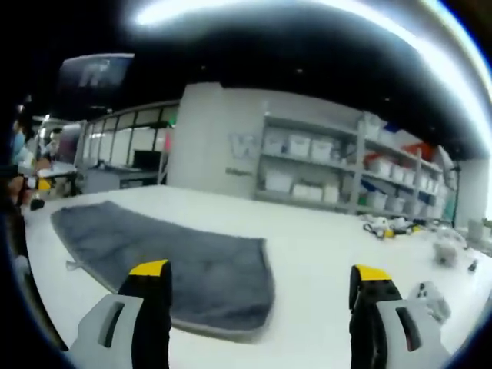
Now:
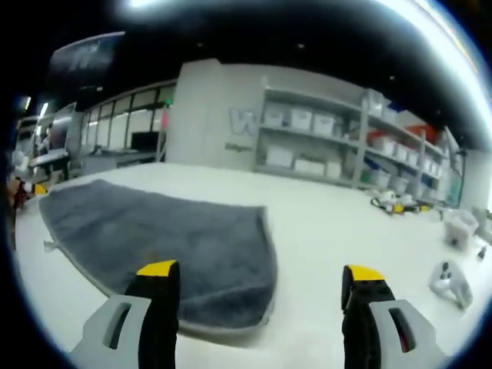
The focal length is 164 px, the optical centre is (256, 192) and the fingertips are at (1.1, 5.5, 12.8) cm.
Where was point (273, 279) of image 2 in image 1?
[271, 297]
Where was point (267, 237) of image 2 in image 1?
[266, 266]
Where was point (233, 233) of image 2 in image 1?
[237, 262]
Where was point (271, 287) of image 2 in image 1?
[270, 303]
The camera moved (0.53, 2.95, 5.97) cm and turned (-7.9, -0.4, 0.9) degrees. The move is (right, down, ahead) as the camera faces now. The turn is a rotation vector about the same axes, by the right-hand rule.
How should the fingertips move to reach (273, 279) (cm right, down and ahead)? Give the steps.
Match in image 1: (271, 297)
Lens distortion: too large to triangulate
Depth ≈ 17.1 cm
Right of the camera ≈ 2.0 cm
Down from the camera ≈ 10.2 cm
Offset = (right, down, depth) - fingertips = (2.0, 10.2, 17.1) - (1.1, 5.5, 12.8) = (0.9, 4.7, 4.3) cm
Between the fingers? no
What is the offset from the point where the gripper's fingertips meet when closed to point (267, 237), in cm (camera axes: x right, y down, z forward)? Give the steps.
Match in image 1: (266, 266)
Lens distortion: small
Corrected for the turn = (266, 266) rotated by (7.9, 0.4, -0.9) degrees = (268, 240)
Parallax in y = 240 - 237 = 3 px, too small to triangulate
Depth ≈ 26.3 cm
Right of the camera ≈ 1.9 cm
Down from the camera ≈ 7.6 cm
Offset = (right, down, depth) - fingertips = (1.9, 7.6, 26.3) - (1.1, 5.5, 12.8) = (0.8, 2.1, 13.5) cm
Between the fingers? no
